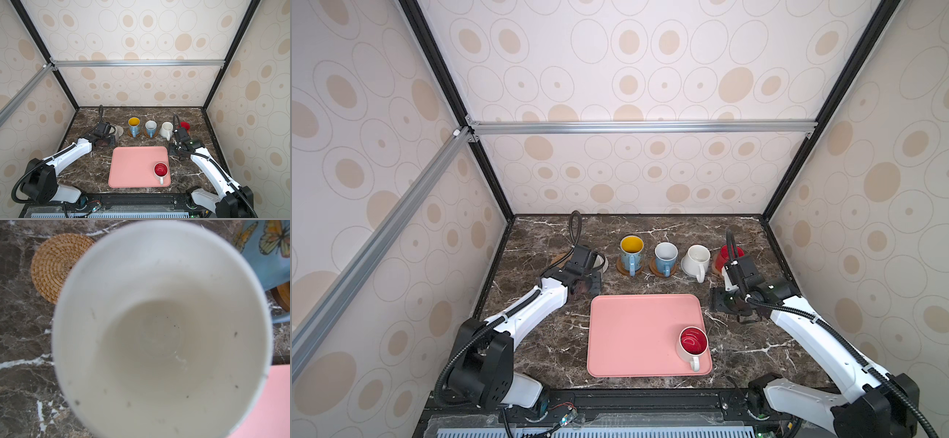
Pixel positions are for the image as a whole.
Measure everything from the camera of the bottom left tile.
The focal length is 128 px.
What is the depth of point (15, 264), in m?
0.187
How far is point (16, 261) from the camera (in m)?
0.188
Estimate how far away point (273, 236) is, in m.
0.114
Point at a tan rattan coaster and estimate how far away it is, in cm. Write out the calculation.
Position in the image: (57, 265)
Edges: (37, 290), (73, 233)
Apparent size = √((73 − 37)² + (290 − 233)²) = 67 px
True size ≈ 9.6 cm
Distance from the camera = focal length × true size ÷ apparent size = 128 × 9.6 ÷ 67 = 18.3 cm
